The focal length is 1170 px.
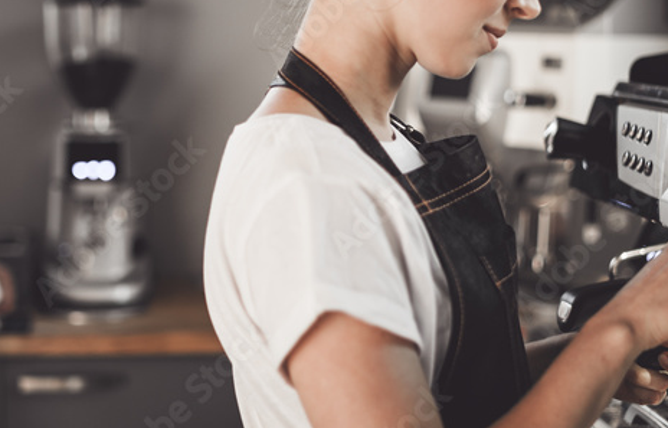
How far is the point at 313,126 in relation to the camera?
2.83ft

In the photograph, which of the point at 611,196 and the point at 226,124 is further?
the point at 226,124

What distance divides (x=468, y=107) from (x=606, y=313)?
166 centimetres

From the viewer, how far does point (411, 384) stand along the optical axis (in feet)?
2.58

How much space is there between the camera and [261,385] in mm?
912

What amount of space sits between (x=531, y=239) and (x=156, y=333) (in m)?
0.81

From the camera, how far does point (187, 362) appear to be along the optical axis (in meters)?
2.35

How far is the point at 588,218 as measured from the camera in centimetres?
258

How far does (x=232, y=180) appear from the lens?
875 millimetres

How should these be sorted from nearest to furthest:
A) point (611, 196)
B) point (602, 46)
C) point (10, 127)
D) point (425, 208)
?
1. point (425, 208)
2. point (611, 196)
3. point (602, 46)
4. point (10, 127)

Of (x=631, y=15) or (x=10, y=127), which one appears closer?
(x=631, y=15)

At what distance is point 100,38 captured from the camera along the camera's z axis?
2.61 m

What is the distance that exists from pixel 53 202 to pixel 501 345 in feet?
5.77

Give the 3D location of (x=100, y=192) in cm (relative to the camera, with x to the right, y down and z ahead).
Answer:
(-51, -5, 250)

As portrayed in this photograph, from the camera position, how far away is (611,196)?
4.12 ft

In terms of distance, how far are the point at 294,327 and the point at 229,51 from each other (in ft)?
7.17

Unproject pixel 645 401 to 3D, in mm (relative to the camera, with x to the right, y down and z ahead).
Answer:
(281, 169, 1084)

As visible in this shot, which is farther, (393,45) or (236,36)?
(236,36)

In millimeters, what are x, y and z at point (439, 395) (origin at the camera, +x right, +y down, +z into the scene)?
(82, 141, 919)

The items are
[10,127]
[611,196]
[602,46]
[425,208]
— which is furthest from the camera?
[10,127]

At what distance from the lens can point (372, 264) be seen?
806 mm

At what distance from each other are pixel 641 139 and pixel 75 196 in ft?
5.18

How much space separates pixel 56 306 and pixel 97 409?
0.27 m
